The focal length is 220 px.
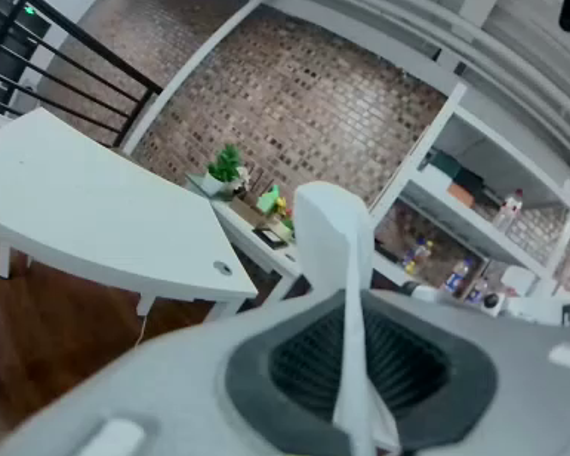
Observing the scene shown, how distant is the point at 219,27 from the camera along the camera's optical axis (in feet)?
5.958

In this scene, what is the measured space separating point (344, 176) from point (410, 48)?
1316 millimetres

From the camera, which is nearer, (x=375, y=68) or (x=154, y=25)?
(x=375, y=68)

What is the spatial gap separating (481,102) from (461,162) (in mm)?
724

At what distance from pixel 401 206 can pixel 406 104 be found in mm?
812

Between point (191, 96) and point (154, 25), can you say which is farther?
point (154, 25)

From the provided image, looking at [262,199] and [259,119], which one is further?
[259,119]

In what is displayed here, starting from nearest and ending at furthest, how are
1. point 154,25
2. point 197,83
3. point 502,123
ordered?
1. point 502,123
2. point 197,83
3. point 154,25

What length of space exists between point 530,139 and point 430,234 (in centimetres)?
130.2

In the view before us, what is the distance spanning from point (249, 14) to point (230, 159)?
1.959 metres

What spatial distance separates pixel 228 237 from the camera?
1.213 meters

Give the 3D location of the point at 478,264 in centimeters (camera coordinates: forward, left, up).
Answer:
(126.7, -137.2, -34.1)

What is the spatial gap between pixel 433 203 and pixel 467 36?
4.097 ft

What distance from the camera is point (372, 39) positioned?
1.379 m

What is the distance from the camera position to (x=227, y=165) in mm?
1078

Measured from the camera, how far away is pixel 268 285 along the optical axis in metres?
1.672

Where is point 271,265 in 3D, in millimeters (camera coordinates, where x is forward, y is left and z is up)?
(1115, 66, -182)

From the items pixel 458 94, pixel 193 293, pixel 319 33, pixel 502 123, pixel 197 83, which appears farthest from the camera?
pixel 197 83

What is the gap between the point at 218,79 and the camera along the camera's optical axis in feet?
5.922

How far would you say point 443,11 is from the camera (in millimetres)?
737

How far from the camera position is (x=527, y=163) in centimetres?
64.5

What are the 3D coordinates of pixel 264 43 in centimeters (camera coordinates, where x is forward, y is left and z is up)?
(166.7, 28.3, 167.3)

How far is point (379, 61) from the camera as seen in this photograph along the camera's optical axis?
138.1 cm
